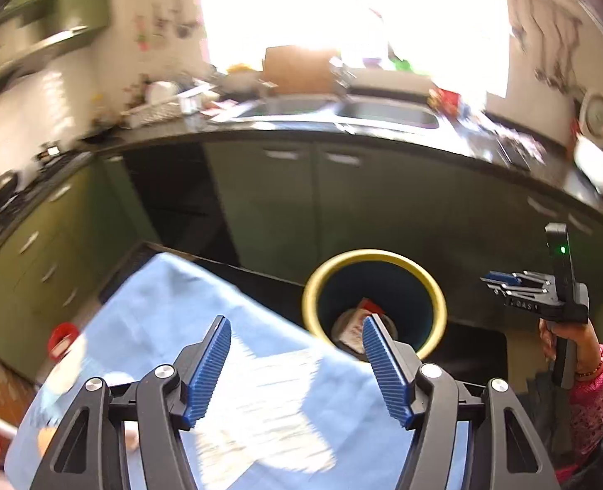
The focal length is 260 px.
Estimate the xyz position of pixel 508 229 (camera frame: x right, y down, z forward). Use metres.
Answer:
(0.625, -0.058, 0.582)

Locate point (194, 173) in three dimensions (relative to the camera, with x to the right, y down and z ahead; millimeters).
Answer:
(-413, -282, 910)

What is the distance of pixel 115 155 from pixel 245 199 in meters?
0.793

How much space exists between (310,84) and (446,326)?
124.1 cm

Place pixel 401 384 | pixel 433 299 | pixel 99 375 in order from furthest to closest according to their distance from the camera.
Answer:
pixel 433 299 > pixel 99 375 > pixel 401 384

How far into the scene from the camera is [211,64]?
105.7 centimetres

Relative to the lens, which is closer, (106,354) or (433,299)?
(106,354)

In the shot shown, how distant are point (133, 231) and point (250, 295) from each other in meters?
0.988

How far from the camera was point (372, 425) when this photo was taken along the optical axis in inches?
8.72

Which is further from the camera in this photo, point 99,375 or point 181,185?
point 181,185

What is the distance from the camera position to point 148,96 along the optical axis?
1.091 meters

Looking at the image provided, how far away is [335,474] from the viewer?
0.603 feet

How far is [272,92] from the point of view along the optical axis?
1037 millimetres

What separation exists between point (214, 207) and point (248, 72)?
0.718m

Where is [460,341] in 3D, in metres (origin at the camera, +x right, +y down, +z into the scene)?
(0.714, 0.418, 0.916)

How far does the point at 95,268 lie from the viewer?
1188mm

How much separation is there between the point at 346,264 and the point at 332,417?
11.07 inches

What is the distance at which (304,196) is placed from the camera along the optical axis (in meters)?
0.815

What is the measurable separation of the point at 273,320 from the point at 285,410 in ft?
0.410

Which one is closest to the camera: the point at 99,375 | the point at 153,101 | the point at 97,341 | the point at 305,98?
the point at 99,375

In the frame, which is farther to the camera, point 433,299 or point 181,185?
point 181,185

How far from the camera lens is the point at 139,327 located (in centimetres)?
31.6

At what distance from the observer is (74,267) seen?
1.030 m
